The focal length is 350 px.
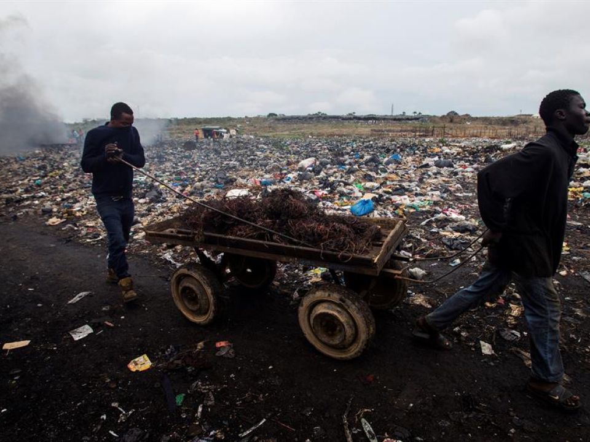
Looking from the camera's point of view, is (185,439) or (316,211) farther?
(316,211)

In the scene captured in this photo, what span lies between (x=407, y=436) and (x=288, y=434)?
0.78 metres

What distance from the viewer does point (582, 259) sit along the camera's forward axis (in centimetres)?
470

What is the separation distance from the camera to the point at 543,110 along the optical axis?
2.40m

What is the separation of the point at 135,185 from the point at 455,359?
9564mm

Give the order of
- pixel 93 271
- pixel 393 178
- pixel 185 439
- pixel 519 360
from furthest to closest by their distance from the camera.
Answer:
pixel 393 178, pixel 93 271, pixel 519 360, pixel 185 439

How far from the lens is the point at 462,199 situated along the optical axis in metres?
7.56

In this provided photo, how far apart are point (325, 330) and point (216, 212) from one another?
5.09 ft

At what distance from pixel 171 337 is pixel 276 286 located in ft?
4.68

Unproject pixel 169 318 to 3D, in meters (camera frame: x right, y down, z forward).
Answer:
(-1.38, 1.07, 3.79)

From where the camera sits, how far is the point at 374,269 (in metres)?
2.51

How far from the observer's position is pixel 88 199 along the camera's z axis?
9109 mm

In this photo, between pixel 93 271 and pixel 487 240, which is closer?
pixel 487 240

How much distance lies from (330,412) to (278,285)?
2145 millimetres

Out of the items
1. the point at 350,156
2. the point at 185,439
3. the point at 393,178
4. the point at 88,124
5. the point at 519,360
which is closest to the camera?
the point at 185,439

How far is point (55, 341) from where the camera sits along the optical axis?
3453mm

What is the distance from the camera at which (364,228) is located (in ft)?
10.4

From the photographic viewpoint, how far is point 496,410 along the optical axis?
95.3 inches

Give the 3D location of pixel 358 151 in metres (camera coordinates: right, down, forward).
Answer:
(2.57, -2.80, 13.98)

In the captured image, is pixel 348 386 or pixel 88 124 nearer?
pixel 348 386

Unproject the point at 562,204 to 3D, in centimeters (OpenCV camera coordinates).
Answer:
(178, -11, 230)

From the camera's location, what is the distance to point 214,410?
2502 millimetres

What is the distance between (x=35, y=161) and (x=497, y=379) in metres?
20.2
